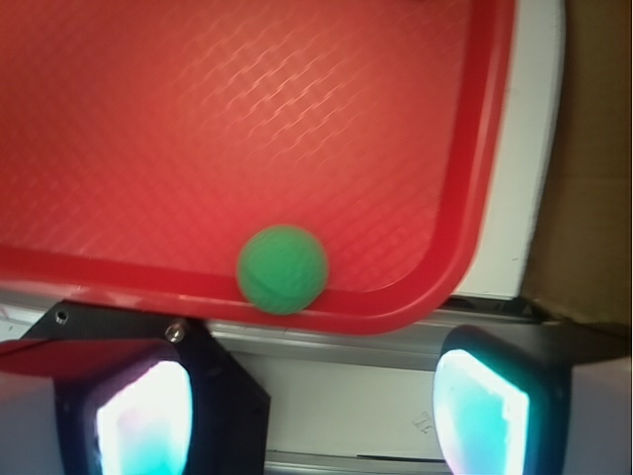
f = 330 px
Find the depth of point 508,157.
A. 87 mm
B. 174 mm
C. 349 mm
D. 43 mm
B

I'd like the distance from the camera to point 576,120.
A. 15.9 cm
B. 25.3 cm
A

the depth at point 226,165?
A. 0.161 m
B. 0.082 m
A

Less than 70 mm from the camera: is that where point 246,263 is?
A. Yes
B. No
B

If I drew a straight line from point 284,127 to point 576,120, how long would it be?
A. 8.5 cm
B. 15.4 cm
B

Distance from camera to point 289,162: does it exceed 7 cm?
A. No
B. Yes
B

